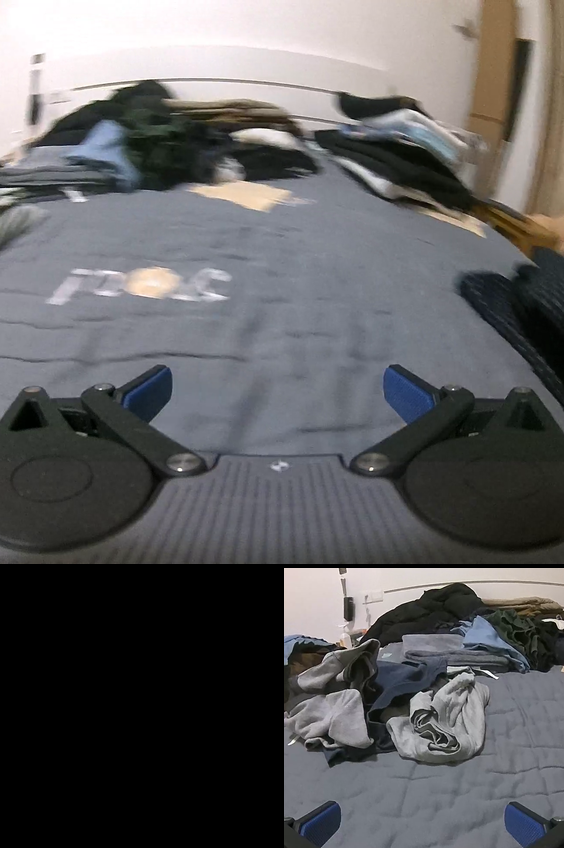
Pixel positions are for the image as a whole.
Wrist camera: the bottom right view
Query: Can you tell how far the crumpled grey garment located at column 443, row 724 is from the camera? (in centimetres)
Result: The camera is separated from the crumpled grey garment located at column 443, row 724 by 43.4 cm.
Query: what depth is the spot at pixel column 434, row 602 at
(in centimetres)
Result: Seen from the camera, the spot at pixel column 434, row 602 lies at a depth of 139.6 cm.
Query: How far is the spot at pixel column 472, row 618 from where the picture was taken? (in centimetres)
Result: The distance between the lens and the spot at pixel column 472, row 618 is 99.3 cm.
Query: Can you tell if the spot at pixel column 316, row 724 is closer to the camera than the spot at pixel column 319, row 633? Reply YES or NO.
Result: YES
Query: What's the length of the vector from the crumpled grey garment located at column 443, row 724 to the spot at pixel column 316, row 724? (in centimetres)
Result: The vector from the crumpled grey garment located at column 443, row 724 to the spot at pixel column 316, row 724 has a length of 23.6 cm.
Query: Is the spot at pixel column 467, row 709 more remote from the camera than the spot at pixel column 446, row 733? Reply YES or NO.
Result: YES
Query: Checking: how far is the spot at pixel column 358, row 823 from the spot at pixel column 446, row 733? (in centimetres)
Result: As the crow flies, the spot at pixel column 358, row 823 to the spot at pixel column 446, row 733 is 19.0 cm.
